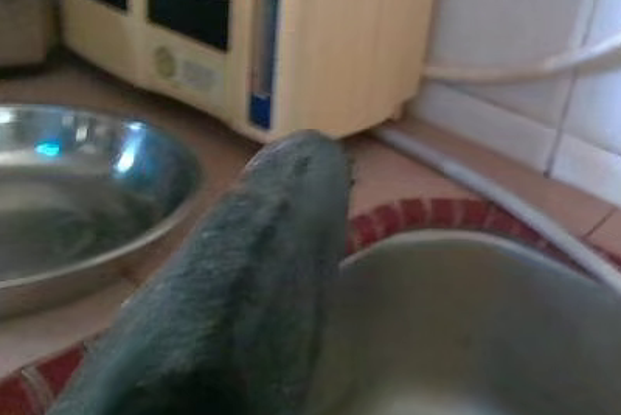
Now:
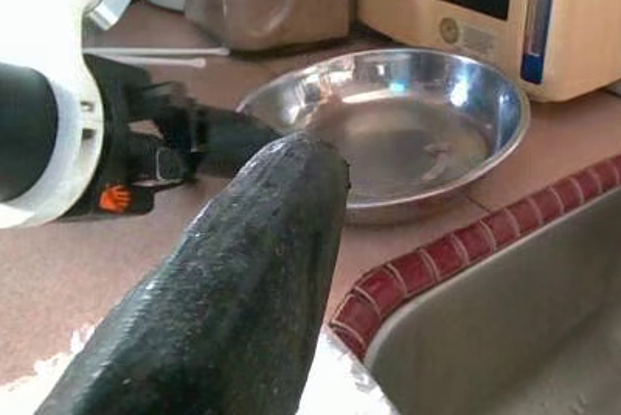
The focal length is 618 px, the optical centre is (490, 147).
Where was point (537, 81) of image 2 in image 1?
[266, 127]
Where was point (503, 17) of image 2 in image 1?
[224, 50]
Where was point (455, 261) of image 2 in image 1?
hidden
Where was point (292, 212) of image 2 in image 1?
on the gripper
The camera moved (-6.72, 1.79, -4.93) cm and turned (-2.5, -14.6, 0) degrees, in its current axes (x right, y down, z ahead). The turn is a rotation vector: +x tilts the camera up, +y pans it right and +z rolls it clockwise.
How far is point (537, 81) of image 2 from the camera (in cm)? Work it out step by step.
In image 1: (266, 127)
Lens distortion: small
Without the rotation = (266, 127) rotated by (2.5, 14.6, 0) degrees = (432, 102)
Shift in x = 432 - 537 = -105 px
Pixels from centre = 432 - 490 = -58 px
Depth = (focal length × move right - pixels from centre × move ahead) / shift = (618 × (-6.72) - (-58) × (-4.93)) / (-105) = (-4152.96 - 285.94) / (-105) = -4438.9 / (-105) = 42.3 cm
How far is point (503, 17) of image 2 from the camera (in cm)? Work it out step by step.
In image 1: (224, 50)
Lens distortion: small
Without the rotation = (224, 50) rotated by (2.5, 14.6, 0) degrees = (394, 30)
Shift in x = 394 - 503 = -109 px
Pixels from centre = 394 - 490 = -96 px
Depth = (focal length × move right - pixels from centre × move ahead) / shift = (618 × (-6.72) - (-96) × (-4.93)) / (-109) = (-4152.96 - 473.28) / (-109) = -4626.24 / (-109) = 42.4 cm
